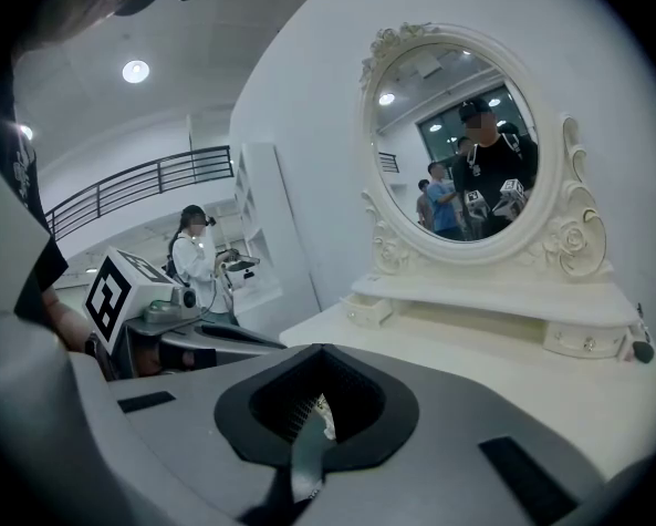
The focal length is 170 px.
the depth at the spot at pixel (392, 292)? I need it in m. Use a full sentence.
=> Relative to the camera, the spot at pixel (392, 292) sits at a depth of 0.47 m.
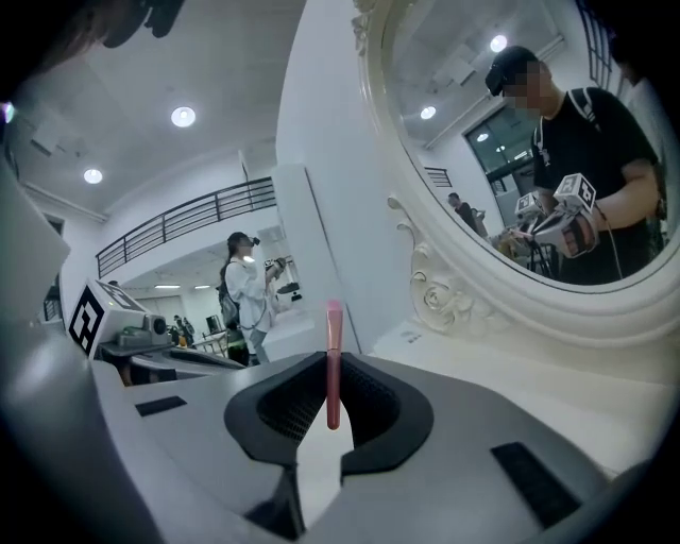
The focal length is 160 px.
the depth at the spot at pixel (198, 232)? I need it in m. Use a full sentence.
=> Relative to the camera, the spot at pixel (198, 232) sits at a depth of 2.93 m.
